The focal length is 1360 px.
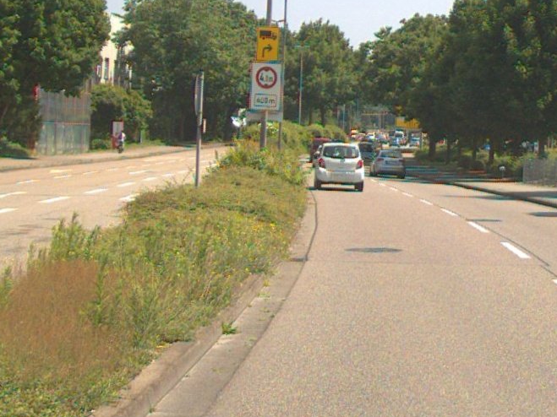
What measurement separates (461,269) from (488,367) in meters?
7.52

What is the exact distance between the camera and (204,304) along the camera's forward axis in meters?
11.3

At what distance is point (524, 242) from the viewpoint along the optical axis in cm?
2184

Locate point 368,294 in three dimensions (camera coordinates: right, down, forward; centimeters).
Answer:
(94, 85, 1433)

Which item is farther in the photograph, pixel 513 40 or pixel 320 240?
pixel 513 40

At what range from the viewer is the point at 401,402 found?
27.5 feet

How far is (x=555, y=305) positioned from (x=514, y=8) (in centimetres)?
5151

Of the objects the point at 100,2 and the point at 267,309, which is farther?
the point at 100,2

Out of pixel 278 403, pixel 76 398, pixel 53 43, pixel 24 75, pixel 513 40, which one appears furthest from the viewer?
pixel 24 75

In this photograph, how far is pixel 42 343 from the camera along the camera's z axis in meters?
7.70

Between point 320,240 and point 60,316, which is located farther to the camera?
point 320,240

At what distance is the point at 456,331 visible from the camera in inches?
451

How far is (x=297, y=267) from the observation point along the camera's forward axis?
56.8ft

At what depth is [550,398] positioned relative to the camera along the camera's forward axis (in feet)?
27.6

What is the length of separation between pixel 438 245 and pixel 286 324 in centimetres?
943

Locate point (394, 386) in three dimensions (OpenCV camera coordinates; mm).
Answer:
(760, 1111, 8995)

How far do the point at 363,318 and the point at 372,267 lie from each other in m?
5.14

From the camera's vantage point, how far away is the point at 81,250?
43.4 feet

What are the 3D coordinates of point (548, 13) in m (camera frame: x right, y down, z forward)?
(12.56, -8.67, 62.40)

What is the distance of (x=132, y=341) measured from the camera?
31.0 feet

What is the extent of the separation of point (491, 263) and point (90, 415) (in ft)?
37.9

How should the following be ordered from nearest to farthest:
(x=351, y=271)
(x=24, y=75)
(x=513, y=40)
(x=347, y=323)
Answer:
(x=347, y=323)
(x=351, y=271)
(x=513, y=40)
(x=24, y=75)

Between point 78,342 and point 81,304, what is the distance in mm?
1837
